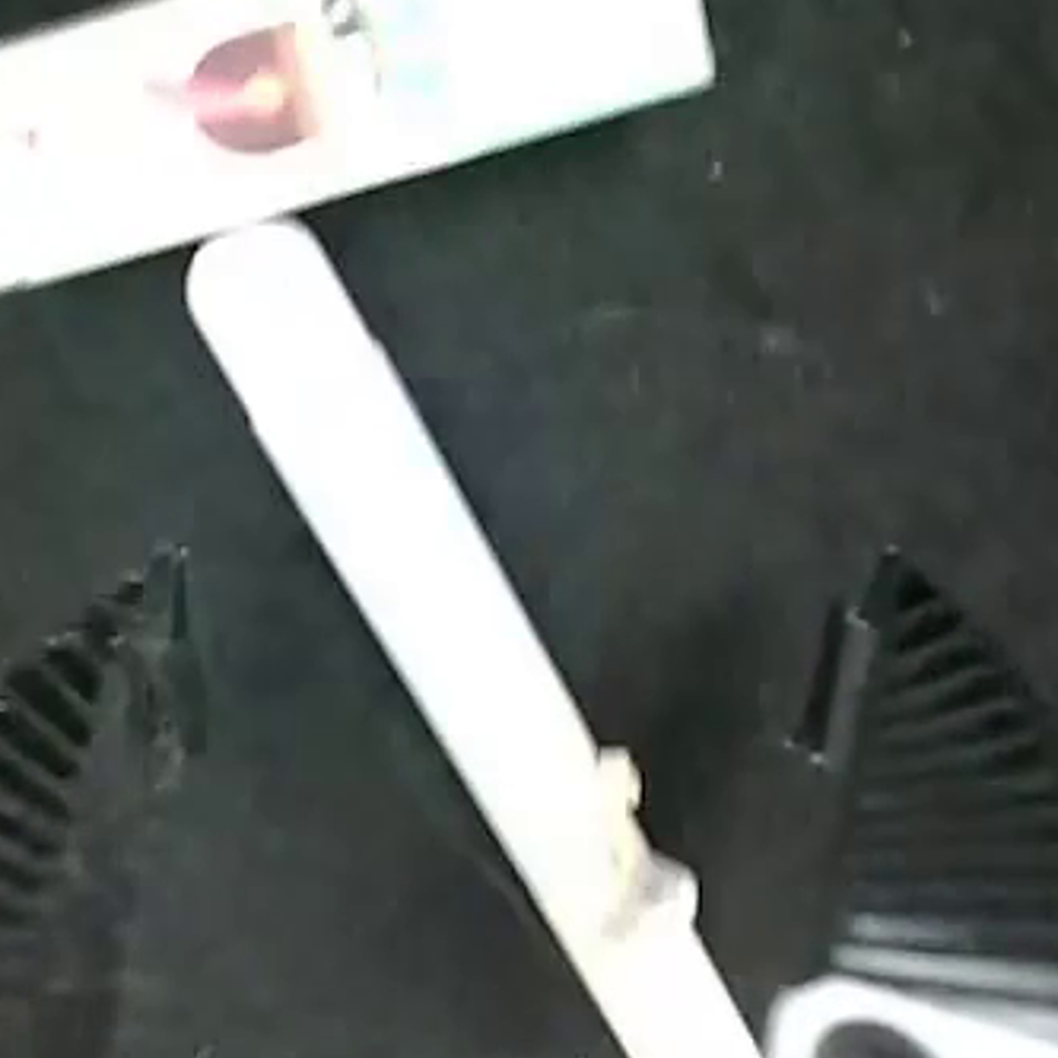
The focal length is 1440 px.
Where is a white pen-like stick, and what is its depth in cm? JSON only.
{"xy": [335, 420], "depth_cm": 12.2}
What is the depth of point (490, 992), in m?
0.158
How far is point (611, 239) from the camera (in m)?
0.128
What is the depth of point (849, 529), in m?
0.141
